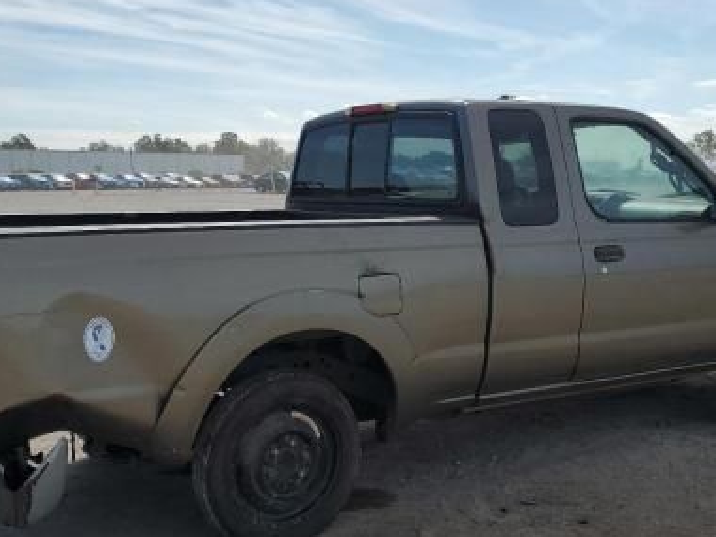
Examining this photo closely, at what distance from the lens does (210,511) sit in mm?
4013

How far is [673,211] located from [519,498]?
73.2 inches

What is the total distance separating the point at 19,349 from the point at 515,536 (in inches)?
91.4

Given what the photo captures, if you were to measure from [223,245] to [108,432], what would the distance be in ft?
2.82

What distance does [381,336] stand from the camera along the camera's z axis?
4.29 metres

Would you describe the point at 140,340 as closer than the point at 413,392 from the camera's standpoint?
Yes

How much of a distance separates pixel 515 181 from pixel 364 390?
1.31m

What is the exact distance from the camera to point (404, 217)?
4.69 meters

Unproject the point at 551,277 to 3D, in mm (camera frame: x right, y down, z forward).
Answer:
(962, 48, 4811)

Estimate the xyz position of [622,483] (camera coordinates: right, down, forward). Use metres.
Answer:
(1.38, 1.12, 5.00)

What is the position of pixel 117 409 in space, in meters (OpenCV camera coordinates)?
(-0.92, 0.54, 3.67)

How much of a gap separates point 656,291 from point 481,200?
1236 millimetres

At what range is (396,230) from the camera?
4.36 m

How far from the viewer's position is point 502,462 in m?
5.36

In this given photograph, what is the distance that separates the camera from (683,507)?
4.65m

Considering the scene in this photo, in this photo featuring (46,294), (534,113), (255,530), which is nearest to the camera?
(46,294)

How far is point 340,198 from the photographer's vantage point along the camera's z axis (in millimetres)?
5665

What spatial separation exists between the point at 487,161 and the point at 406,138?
1.95ft

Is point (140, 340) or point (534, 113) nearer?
point (140, 340)

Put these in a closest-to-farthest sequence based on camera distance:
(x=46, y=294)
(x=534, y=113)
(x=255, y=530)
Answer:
1. (x=46, y=294)
2. (x=255, y=530)
3. (x=534, y=113)

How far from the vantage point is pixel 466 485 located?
5.01m

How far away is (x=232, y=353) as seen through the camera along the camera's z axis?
389 centimetres
